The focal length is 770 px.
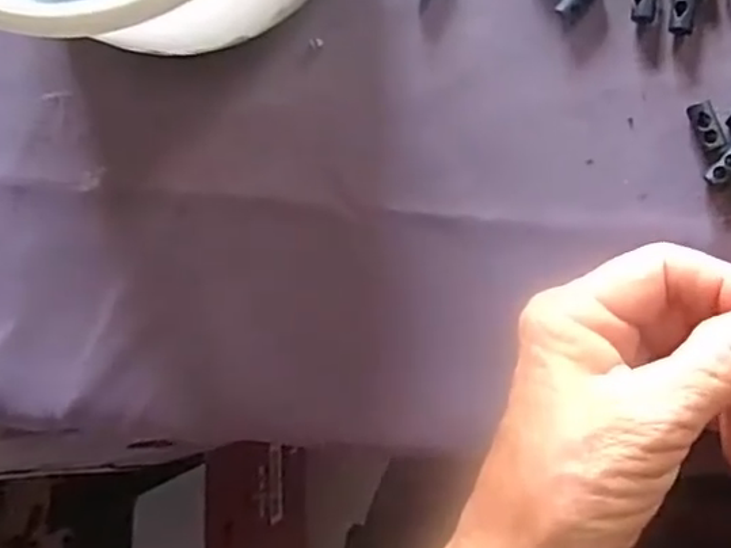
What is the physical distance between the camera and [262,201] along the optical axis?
0.31 meters

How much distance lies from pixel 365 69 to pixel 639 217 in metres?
0.12

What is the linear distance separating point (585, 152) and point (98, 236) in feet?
0.63

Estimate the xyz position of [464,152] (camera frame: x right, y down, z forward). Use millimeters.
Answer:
(38, -46, 287)

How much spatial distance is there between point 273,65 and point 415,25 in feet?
0.19

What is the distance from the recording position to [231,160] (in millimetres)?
314

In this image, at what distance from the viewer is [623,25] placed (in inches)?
10.50

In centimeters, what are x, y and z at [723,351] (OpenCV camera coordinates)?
(9.6, 2.1, 19.5)

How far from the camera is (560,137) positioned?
0.904 feet

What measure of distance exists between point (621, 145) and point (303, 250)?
0.414ft

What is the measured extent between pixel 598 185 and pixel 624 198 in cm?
1.1

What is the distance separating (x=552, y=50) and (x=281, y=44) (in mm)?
105

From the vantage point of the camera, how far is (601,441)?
0.654 feet

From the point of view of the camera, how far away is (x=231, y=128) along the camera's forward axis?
312 millimetres

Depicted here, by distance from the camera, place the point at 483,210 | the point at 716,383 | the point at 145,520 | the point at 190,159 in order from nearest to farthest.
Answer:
the point at 716,383 < the point at 483,210 < the point at 190,159 < the point at 145,520

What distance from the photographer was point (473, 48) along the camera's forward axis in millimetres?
286

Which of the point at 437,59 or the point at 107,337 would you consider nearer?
the point at 437,59

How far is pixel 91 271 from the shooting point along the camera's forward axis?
335mm

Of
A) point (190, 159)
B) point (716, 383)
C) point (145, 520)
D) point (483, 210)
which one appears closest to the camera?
point (716, 383)

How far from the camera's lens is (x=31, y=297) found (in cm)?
34.6

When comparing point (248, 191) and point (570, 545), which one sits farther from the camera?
point (248, 191)

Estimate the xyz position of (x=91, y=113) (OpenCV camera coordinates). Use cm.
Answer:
(-10.5, -6.5, 33.4)

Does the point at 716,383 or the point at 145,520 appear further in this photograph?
the point at 145,520
